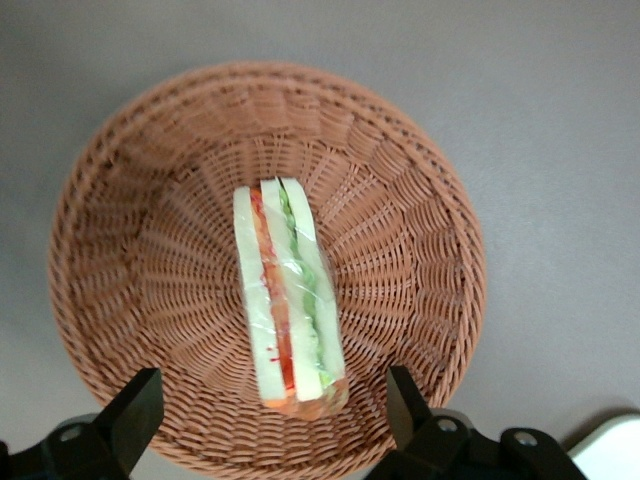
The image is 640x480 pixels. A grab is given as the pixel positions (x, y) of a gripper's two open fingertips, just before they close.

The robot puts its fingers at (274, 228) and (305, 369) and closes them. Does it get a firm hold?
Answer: No

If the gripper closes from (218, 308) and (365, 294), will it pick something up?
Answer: Yes

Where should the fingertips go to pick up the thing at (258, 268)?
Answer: [[224, 319], [361, 306]]

